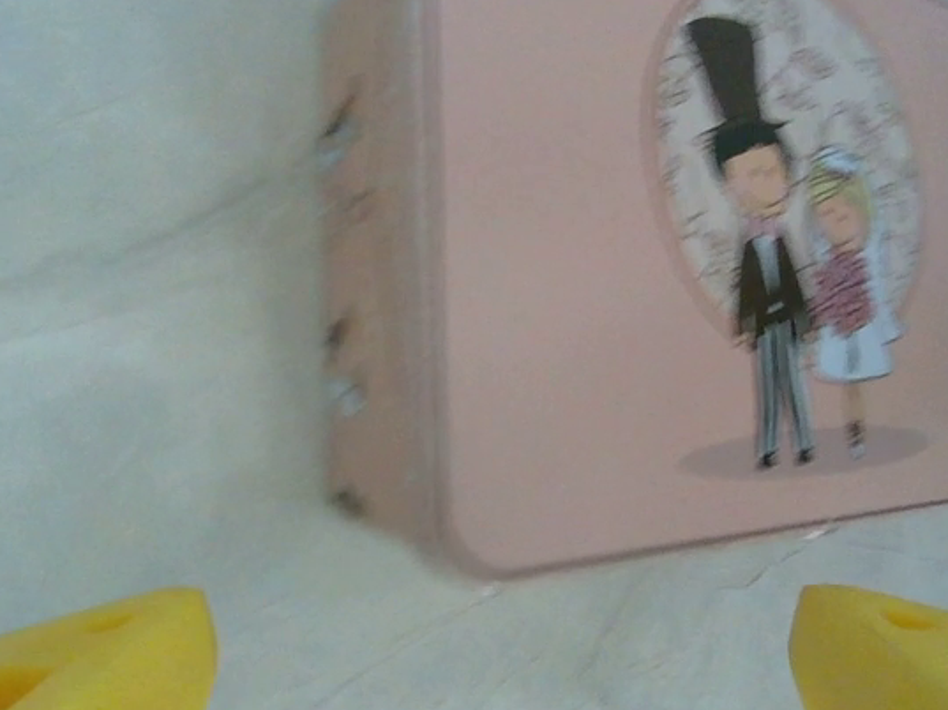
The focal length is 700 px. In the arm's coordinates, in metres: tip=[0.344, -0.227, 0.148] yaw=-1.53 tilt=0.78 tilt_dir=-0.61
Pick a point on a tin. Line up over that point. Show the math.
Tin: pixel (615, 288)
Where the gripper would land: (273, 535)
Offset right in the image ≈ 0.053 m
Offset up in the image ≈ 0.060 m
Image right, in the arm's axes = (cos(yaw), sin(yaw)) = (cos(-1.53), sin(-1.53)) = (0.041, -0.999)
Image up, in the arm's axes = (-sin(yaw), cos(yaw)) = (0.999, 0.041)
Move = offset right × image right + offset up × image up = 0.053 × (0.041, -0.999) + 0.060 × (0.999, 0.041) = (0.062, -0.050) m
Goal = tip + move = (0.344, -0.227) + (0.062, -0.050) = (0.406, -0.277) m
Distance to move = √(0.062² + (-0.050)²) = 0.080 m
Lined up before the move (within 0.02 m)? 0.080 ≥ 0.02, so no
